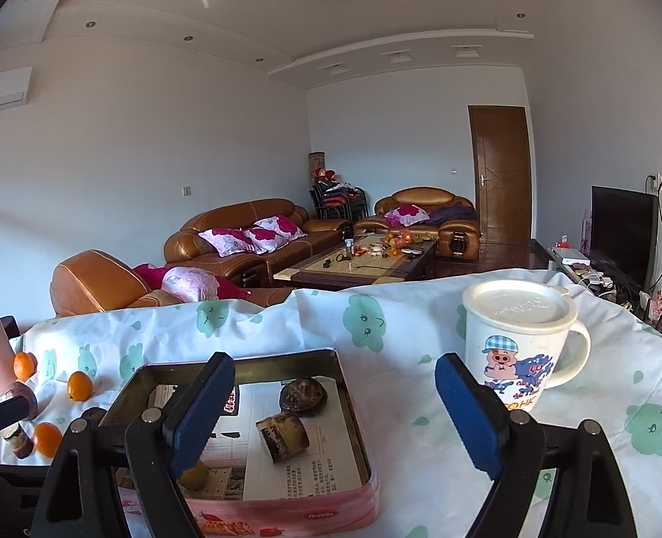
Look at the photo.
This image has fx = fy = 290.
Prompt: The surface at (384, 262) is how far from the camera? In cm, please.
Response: About 179.7 centimetres.

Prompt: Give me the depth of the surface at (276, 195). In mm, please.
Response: Approximately 3889 millimetres.

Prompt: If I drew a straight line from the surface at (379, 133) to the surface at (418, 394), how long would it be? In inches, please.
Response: I'd say 176.5 inches.

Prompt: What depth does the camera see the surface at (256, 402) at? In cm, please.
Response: 24.0 centimetres from the camera.

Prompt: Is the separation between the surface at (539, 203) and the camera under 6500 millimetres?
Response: Yes

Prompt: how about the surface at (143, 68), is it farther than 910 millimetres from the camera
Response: Yes

